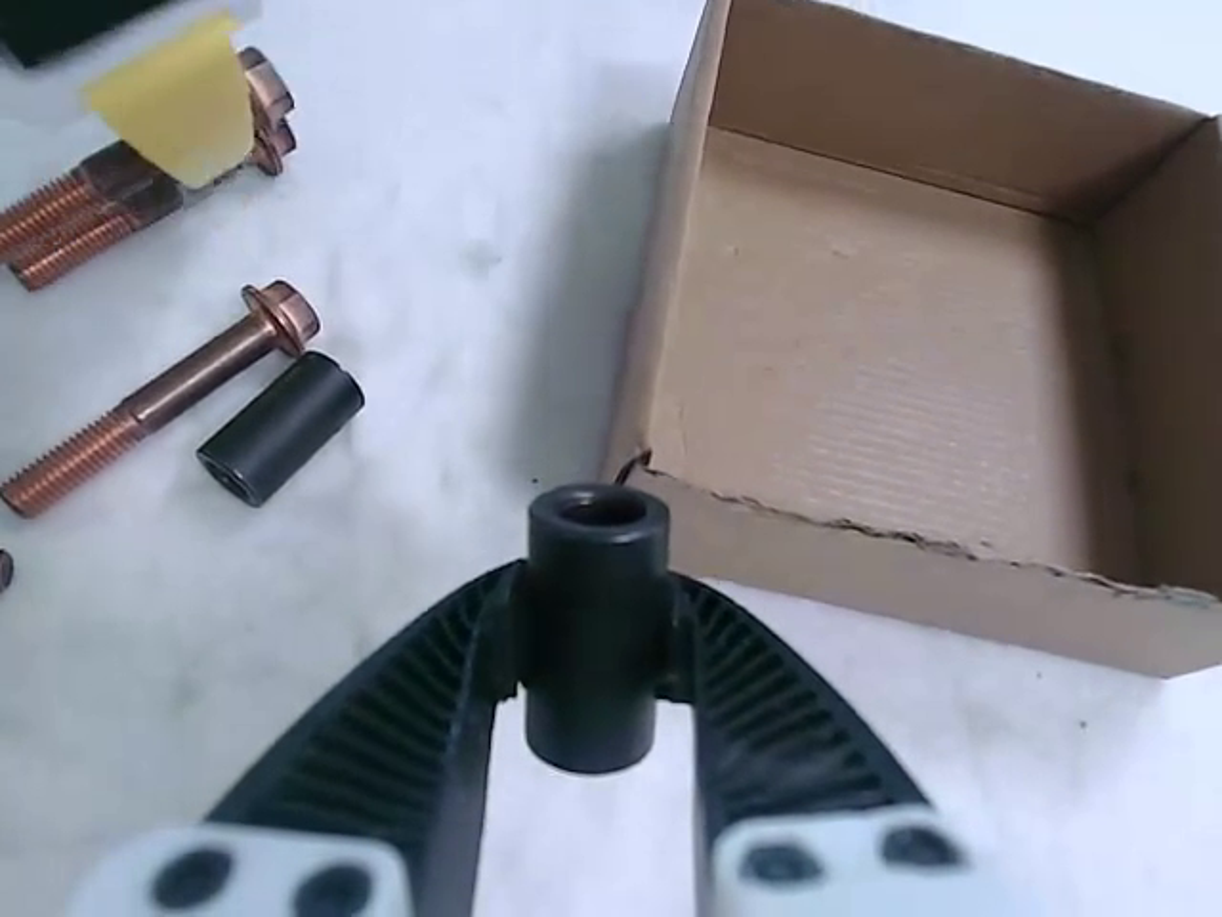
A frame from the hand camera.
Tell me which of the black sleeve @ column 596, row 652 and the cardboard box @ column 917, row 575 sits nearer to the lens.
The black sleeve.
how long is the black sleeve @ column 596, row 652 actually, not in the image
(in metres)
0.043 metres.
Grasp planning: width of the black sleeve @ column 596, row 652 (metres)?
0.024 metres.
